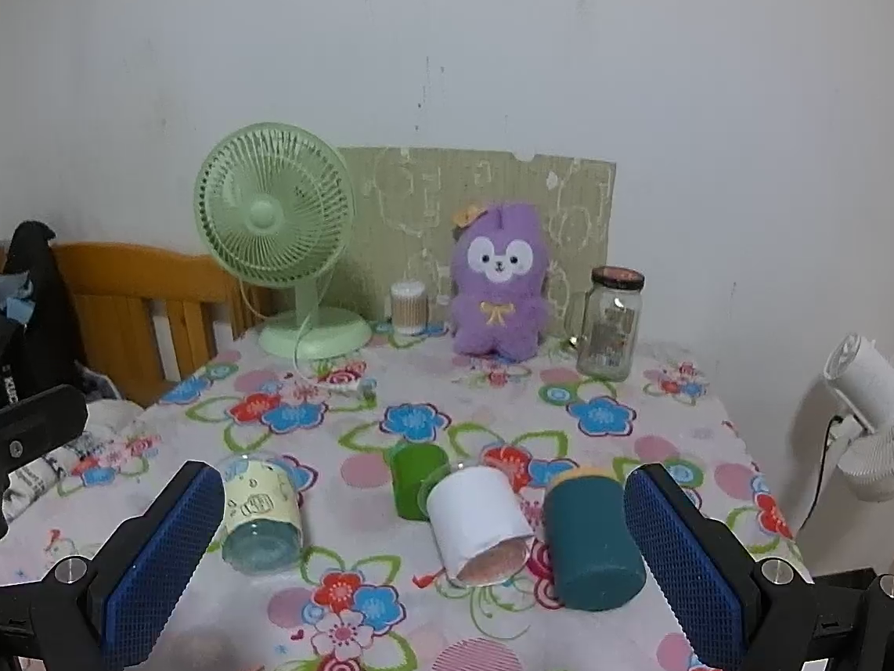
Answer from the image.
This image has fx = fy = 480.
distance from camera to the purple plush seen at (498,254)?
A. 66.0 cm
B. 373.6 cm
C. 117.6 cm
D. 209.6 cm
A
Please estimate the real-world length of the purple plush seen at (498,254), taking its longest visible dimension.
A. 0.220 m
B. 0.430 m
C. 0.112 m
A
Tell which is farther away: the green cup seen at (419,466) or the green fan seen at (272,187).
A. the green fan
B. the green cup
A
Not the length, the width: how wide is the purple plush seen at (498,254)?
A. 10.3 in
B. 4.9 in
B
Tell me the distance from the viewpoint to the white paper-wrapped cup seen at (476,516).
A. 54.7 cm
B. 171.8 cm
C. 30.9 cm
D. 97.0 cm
C
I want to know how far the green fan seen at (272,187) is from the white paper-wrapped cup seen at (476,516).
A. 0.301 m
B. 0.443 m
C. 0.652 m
B
